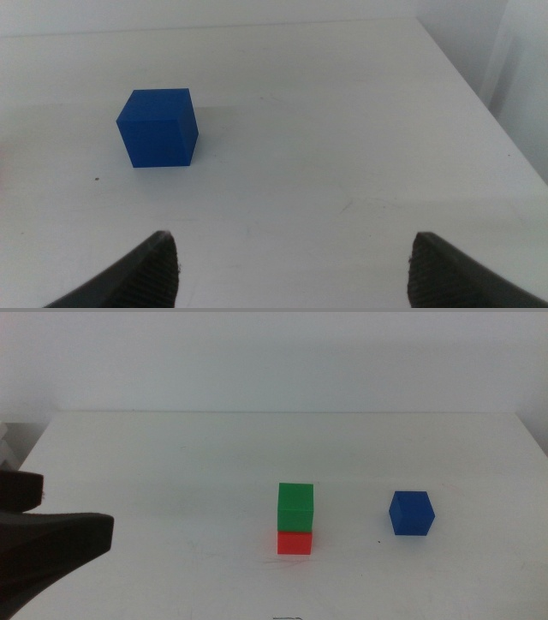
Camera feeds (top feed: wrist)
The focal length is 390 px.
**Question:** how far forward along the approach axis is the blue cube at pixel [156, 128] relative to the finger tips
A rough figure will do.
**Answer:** About 21 cm

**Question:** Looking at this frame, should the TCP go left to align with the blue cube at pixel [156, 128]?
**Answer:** Yes

